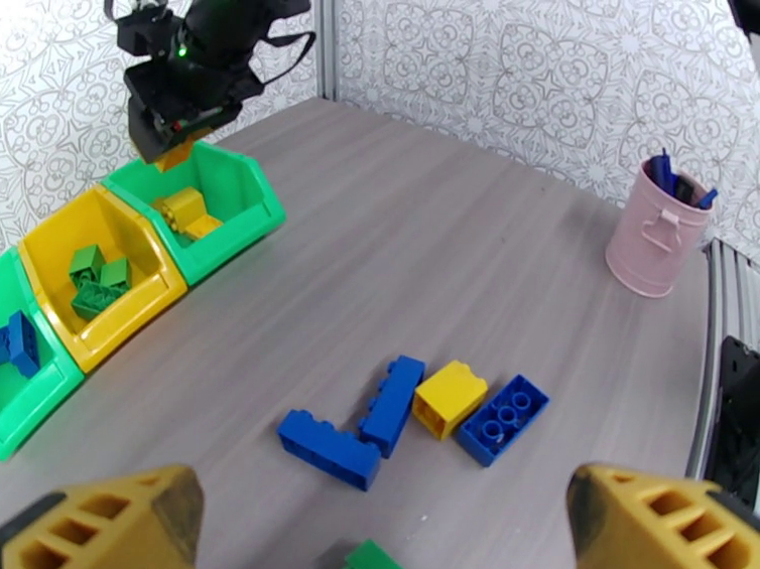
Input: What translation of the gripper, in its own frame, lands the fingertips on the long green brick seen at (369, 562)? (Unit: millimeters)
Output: left by 5 millimeters, down by 131 millimeters, forward by 44 millimeters
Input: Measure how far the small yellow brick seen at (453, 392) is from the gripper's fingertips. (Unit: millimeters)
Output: 185 millimeters
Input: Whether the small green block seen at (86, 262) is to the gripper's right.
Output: no
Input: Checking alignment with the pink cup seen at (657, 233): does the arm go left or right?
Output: right
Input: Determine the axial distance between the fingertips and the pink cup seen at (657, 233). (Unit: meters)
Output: 0.254 meters
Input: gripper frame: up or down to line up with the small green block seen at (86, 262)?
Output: down
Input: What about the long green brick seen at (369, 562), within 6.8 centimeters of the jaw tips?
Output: no
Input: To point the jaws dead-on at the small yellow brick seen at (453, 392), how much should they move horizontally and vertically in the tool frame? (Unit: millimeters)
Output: right by 49 millimeters, down by 97 millimeters
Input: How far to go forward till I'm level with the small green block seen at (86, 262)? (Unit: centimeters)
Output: 26.3 centimeters
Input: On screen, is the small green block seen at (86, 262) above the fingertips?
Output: yes
